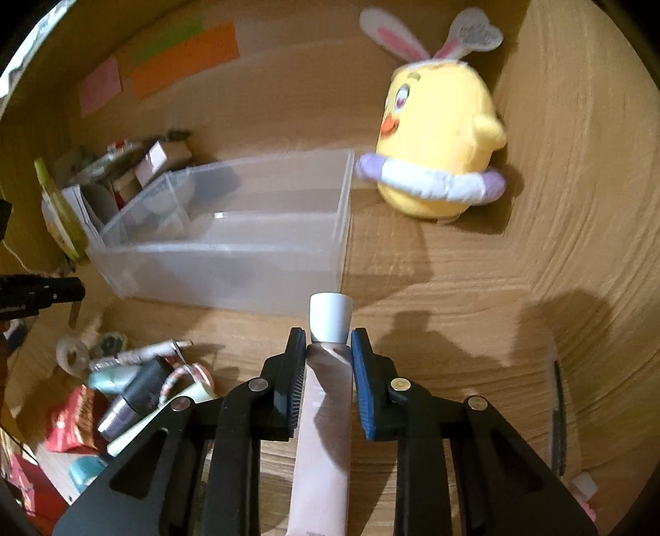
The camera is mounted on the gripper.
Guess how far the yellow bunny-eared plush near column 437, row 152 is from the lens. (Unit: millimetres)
183 millimeters
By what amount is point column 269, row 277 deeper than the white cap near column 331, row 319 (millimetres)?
42 millimeters
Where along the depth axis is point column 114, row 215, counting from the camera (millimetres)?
301 millimeters
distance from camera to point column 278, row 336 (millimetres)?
184 millimeters
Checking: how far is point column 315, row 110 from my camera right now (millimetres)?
304 millimeters
